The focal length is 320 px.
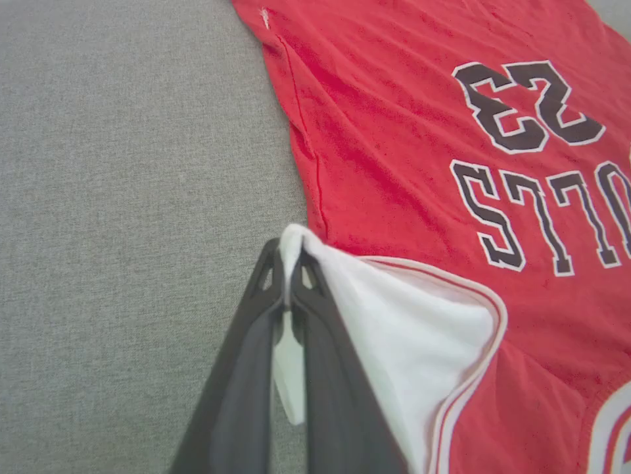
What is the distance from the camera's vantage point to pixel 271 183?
0.190m

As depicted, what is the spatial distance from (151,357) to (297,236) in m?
0.114

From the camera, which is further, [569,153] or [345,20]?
[345,20]

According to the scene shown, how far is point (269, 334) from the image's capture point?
7.2 centimetres

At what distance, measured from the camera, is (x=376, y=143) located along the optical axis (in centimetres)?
20.9

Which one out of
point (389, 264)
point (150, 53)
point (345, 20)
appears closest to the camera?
point (389, 264)

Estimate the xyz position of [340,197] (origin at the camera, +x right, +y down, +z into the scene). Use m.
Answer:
(0.014, -0.024, 0.189)

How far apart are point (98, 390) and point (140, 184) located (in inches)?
4.45

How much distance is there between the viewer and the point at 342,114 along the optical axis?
209 millimetres

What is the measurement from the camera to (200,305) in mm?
163

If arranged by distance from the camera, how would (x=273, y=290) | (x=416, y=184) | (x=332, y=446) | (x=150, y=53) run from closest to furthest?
(x=332, y=446) < (x=273, y=290) < (x=416, y=184) < (x=150, y=53)

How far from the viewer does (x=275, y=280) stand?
0.276 feet

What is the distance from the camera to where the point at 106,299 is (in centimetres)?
15.8

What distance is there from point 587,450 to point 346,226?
0.153m

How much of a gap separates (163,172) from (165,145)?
0.020 meters

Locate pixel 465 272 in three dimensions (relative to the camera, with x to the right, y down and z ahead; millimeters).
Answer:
(80, 19, 185)

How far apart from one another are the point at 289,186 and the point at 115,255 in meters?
0.107

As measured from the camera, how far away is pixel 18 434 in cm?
13.3

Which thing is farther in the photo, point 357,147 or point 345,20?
point 345,20

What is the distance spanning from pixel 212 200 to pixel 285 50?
0.134 meters

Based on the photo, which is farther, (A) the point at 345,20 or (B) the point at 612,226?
(A) the point at 345,20

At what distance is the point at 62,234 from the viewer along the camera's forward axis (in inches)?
6.52

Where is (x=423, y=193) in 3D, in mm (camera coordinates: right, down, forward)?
(63, -26, 199)
